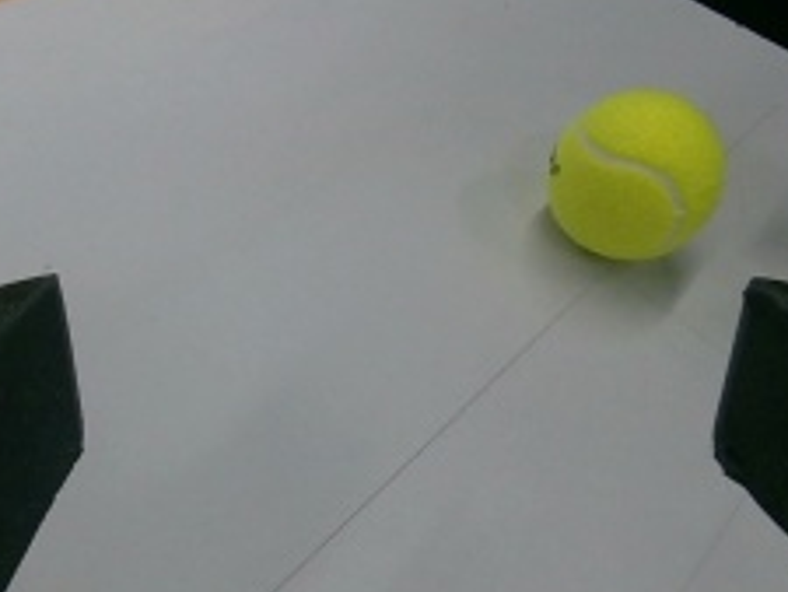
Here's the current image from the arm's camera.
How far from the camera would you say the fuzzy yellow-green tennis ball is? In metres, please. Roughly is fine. The distance from the camera to the fuzzy yellow-green tennis ball comes out to 0.28 meters.
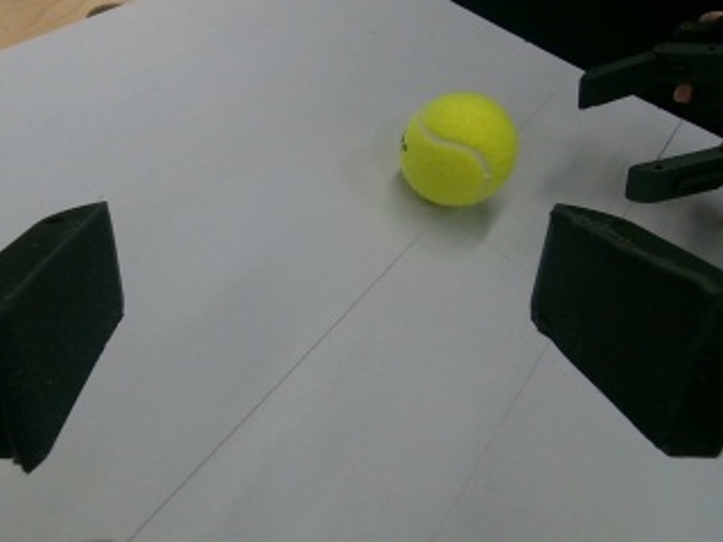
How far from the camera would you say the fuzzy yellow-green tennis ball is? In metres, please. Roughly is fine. The distance from the camera to the fuzzy yellow-green tennis ball comes out to 0.26 meters.
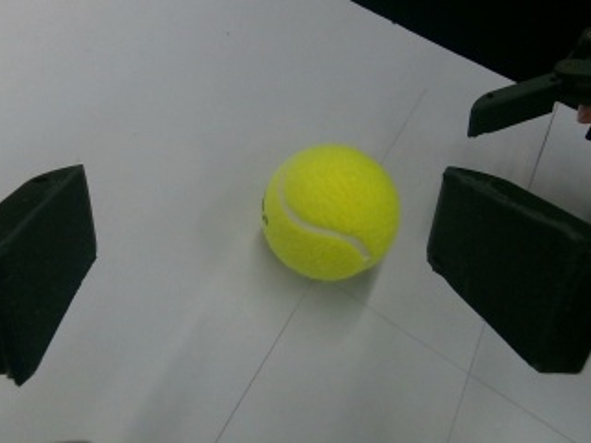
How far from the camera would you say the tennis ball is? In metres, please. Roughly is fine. The distance from the camera to the tennis ball comes out to 0.17 meters.
